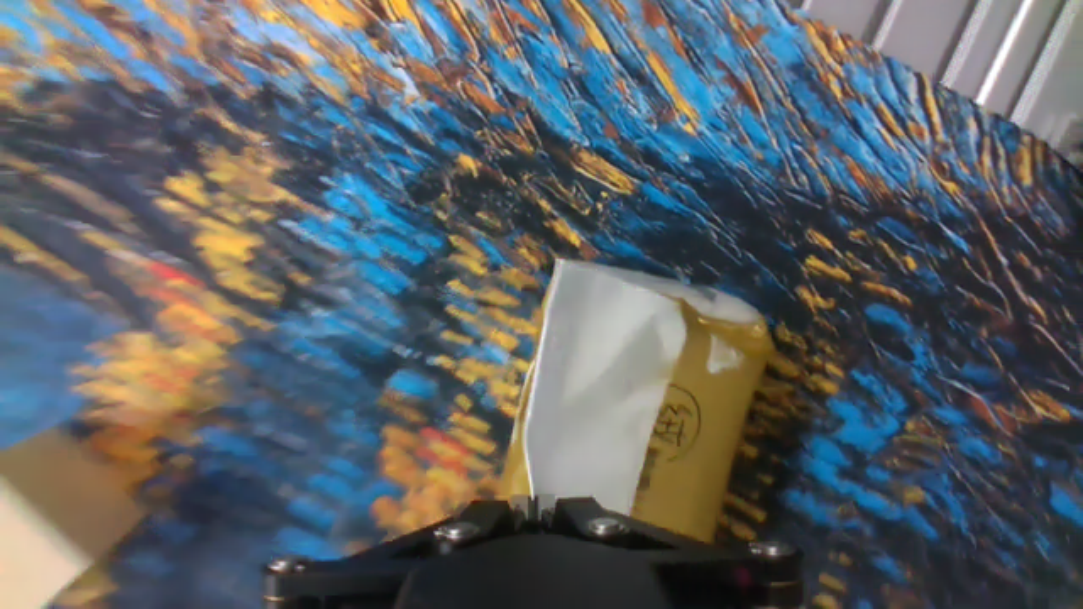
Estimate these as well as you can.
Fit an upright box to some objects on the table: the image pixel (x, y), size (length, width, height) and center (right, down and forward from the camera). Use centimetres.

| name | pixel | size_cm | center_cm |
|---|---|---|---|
| yellow and white package | [638, 388] | [11.5, 10.7, 7.8] | [4.6, 4.1, 37.5] |

